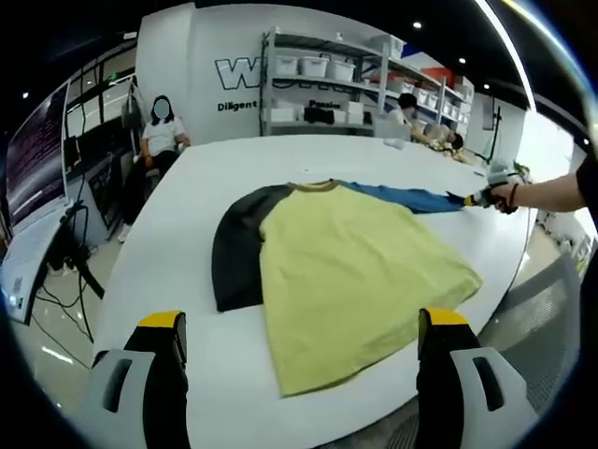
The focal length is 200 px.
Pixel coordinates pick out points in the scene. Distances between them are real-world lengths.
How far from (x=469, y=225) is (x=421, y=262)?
0.281 m

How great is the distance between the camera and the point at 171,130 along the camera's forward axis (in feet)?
5.054

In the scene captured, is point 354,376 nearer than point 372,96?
Yes

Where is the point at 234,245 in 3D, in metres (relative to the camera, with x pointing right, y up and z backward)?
(-0.103, -0.031, -0.281)

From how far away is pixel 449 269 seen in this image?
0.874 feet

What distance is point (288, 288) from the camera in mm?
245

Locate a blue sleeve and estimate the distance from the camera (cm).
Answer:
(404,195), 47.8 cm

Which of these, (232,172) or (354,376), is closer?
(354,376)

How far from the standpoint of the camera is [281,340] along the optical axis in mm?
186

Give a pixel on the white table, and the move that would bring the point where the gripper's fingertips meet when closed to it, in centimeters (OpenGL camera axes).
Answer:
(187, 290), offset (-15.8, -4.1, -10.6)

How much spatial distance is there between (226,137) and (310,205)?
2428 mm

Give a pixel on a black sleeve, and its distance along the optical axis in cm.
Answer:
(235,243), 28.7 cm

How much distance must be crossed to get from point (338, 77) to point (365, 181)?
2.038m

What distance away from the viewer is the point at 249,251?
28.9 cm

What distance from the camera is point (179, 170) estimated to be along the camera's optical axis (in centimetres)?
60.0

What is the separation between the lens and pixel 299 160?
68.1cm

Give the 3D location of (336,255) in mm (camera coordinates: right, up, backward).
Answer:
(51, -48, -298)

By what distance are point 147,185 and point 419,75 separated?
13.345 feet

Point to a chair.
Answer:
(547, 323)

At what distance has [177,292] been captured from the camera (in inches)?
8.83
